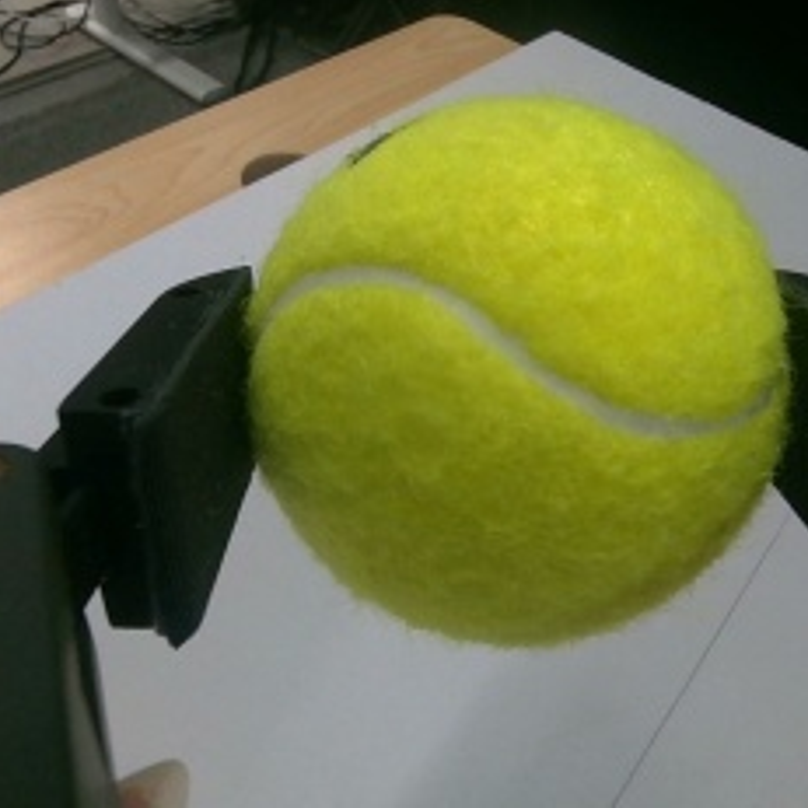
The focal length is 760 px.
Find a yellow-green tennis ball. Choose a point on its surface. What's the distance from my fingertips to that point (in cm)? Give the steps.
Where the fingertips would meet: pixel (491, 355), depth ≈ 10.8 cm
Yellow-green tennis ball: pixel (515, 397), depth ≈ 7.9 cm
Forward = object depth - fingertip depth = 7.9 - 10.8 = -2.9 cm
Right of the fingertips ≈ 0.1 cm
Down from the fingertips ≈ 0.6 cm
Total distance = √(forward² + right² + down²) = √((-2.9)² + 0.1² + 0.6²) = 3.0 cm
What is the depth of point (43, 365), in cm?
29.7
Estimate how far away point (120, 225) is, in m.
0.396
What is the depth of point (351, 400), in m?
0.085
